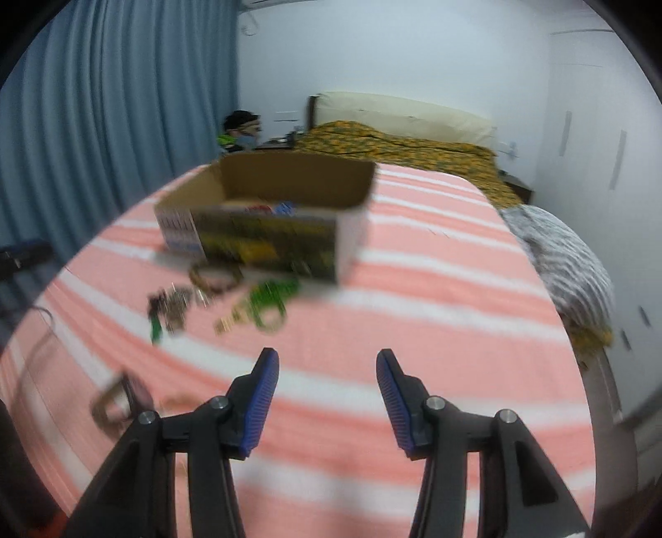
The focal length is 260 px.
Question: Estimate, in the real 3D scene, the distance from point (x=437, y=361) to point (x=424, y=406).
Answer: 15.9 centimetres or so.

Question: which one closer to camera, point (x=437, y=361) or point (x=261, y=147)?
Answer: Point (x=437, y=361) is in front.

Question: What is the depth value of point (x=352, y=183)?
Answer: Its depth is about 39.0 centimetres.

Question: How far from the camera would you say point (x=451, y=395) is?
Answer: I'd say 18.6 centimetres.

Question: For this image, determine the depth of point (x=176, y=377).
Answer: Approximately 19.7 centimetres.

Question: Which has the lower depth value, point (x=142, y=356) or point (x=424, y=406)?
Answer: The nearer one is point (x=424, y=406).

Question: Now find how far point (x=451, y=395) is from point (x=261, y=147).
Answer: Roughly 260.1 centimetres in a straight line.

